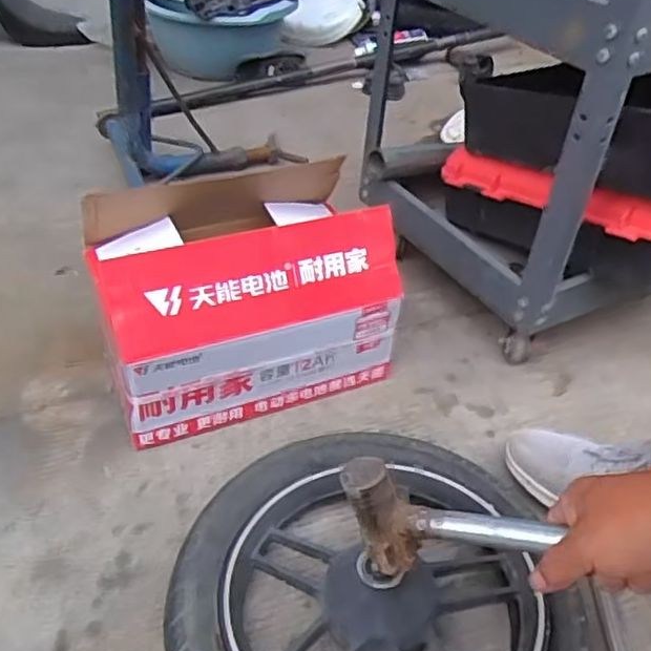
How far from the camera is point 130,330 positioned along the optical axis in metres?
0.665

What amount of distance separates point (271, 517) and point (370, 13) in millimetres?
1522

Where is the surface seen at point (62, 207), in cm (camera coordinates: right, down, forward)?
(-42.9, -19.3, 111.4)

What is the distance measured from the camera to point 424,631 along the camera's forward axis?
575mm

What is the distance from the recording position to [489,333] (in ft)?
3.171

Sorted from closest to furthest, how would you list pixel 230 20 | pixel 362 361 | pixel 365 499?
pixel 365 499 → pixel 362 361 → pixel 230 20

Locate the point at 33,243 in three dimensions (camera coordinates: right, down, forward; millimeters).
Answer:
(-451, -127, 1052)

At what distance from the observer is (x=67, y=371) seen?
0.844 m

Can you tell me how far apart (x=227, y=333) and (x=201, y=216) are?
0.664ft

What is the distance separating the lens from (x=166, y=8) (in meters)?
1.411

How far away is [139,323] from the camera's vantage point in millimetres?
667

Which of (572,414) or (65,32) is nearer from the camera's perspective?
(572,414)

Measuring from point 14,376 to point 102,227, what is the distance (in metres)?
0.221

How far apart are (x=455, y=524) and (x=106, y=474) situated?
0.392 metres

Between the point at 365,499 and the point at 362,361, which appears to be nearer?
the point at 365,499

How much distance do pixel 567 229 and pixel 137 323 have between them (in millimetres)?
473

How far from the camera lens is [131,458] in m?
0.750

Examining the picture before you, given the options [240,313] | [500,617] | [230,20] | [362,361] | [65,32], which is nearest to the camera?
[500,617]

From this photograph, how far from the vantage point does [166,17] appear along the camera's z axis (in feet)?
4.665

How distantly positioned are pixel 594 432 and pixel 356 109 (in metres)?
0.965

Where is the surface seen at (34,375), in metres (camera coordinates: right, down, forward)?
(-0.356, 0.061, 0.833)

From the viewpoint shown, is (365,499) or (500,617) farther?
(500,617)

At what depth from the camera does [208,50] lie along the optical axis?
1.511 m
